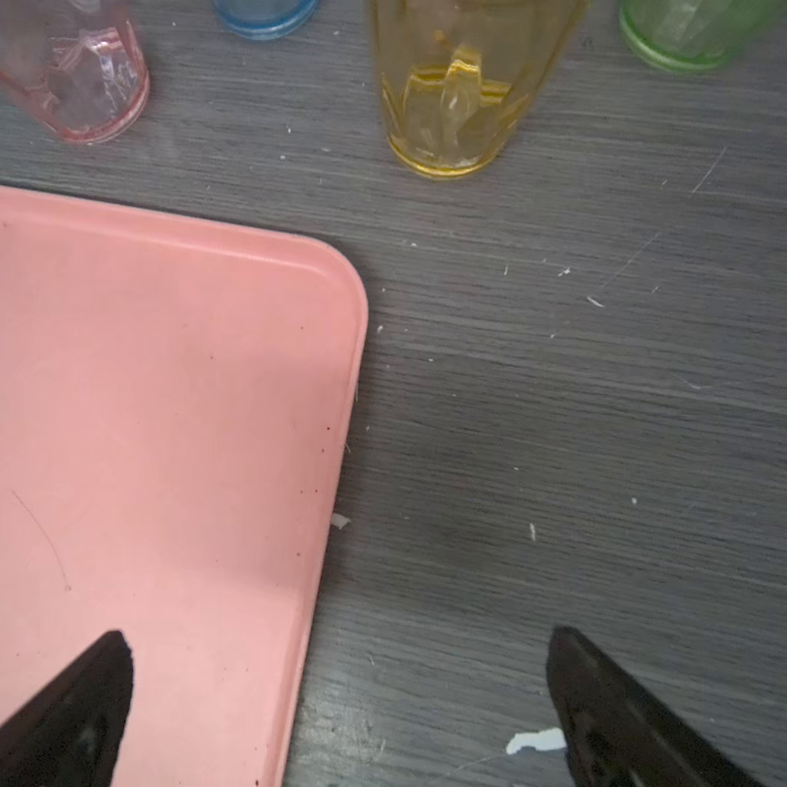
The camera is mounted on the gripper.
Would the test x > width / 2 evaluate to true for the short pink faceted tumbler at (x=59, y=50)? no
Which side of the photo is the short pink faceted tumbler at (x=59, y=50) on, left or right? left
